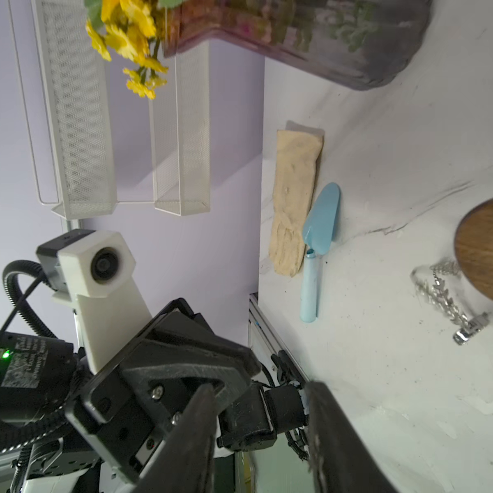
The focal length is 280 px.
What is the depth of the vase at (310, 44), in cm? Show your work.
True size ≈ 21.6 cm
Edge pixels: (164, 44), (420, 44)
Size in the image = 420 - 164 = 256 px
Distance from the camera = focal length · true size / size in the image = 280 · 21.6 / 256 = 23.6 cm
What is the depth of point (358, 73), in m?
0.25
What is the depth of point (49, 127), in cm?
49.4
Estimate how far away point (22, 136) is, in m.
0.50
